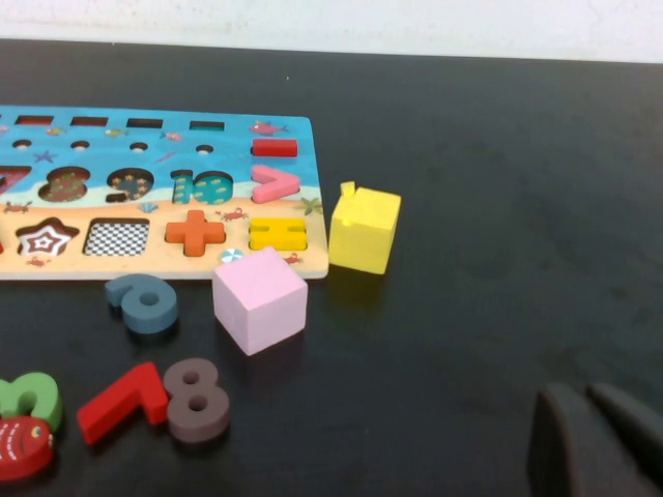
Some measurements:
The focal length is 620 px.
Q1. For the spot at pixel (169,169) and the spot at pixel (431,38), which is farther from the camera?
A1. The spot at pixel (431,38), by depth.

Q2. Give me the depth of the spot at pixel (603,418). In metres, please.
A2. Close to 0.096 m.

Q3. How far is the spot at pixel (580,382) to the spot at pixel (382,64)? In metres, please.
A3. Around 0.339 m, point to point.

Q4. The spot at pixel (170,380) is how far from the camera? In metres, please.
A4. The spot at pixel (170,380) sits about 0.249 m away.

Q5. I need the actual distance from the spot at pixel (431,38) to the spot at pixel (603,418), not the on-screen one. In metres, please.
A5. Around 0.554 m, point to point.

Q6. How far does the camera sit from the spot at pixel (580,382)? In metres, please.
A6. I'd estimate 0.287 m.

